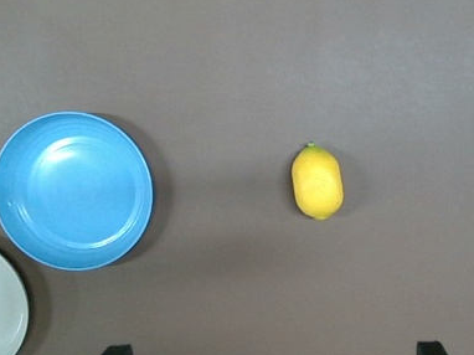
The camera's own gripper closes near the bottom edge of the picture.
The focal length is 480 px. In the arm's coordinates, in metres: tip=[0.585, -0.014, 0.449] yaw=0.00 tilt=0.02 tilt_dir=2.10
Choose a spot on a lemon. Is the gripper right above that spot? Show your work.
Lemon: at (314, 169)
Spot straight below the gripper: (299, 192)
Offset right in the picture ≈ 0.018 m
Offset up in the picture ≈ 0.028 m
Picture right, in the arm's axes = (cos(yaw), sin(yaw)) = (cos(0.00), sin(0.00)) = (1.000, 0.000)
Picture up, in the arm's axes = (-sin(yaw), cos(yaw)) = (0.000, 1.000)
Move = offset right × picture right + offset up × picture up = 0.018 × (1.000, 0.000) + 0.028 × (0.000, 1.000) = (0.018, 0.028) m
Target = tip + move = (0.585, -0.014) + (0.018, 0.028) = (0.603, 0.014) m
Length of the move = √(0.018² + 0.028²) = 0.033 m
Lined up (within 0.02 m)? 0.033 ≥ 0.02, so no
